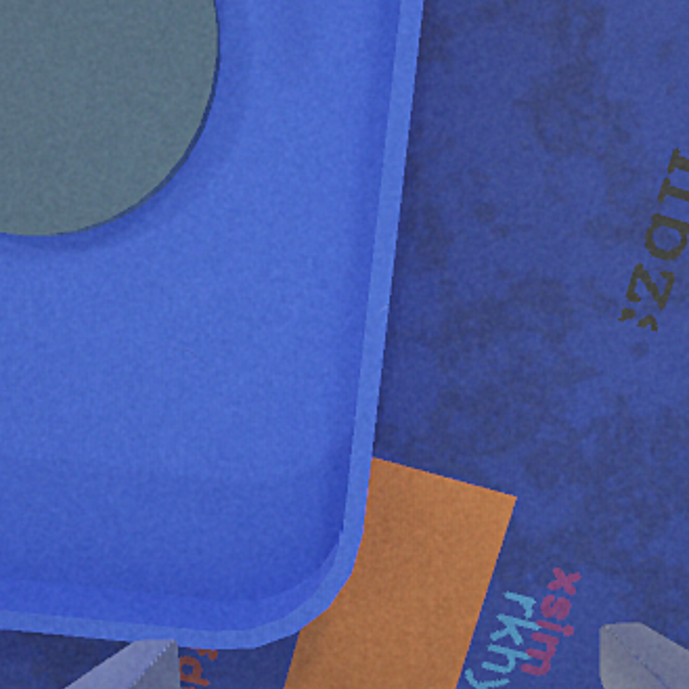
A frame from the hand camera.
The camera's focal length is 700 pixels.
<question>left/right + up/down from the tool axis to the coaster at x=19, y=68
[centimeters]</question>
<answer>8.3 left / 11.8 up</answer>
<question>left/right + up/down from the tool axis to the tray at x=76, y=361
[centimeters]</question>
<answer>7.7 left / 5.1 up</answer>
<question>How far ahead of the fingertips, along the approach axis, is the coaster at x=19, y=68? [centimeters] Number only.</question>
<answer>5.1</answer>
